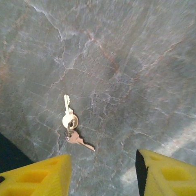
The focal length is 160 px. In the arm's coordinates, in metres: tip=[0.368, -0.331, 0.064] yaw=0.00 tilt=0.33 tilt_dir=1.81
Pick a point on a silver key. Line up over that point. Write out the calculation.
Silver key: pixel (69, 118)
Going straight down, the gripper lands at: (107, 131)
Error right in the image ≈ -0.033 m
Error up in the image ≈ 0.011 m
Image right, in the arm's axes = (cos(yaw), sin(yaw)) = (cos(0.00), sin(0.00)) = (1.000, 0.000)
Image up, in the arm's axes = (-sin(yaw), cos(yaw)) = (0.000, 1.000)
Move = error right · image right + error up · image up = -0.033 · (1.000, 0.000) + 0.011 · (0.000, 1.000) = (-0.033, 0.011) m
New position = tip + move = (0.368, -0.331) + (-0.033, 0.011) = (0.335, -0.320) m
Distance to move = √((-0.033)² + 0.011²) = 0.035 m
Lined up to begin with (within 0.02 m)? 0.035 ≥ 0.02, so no
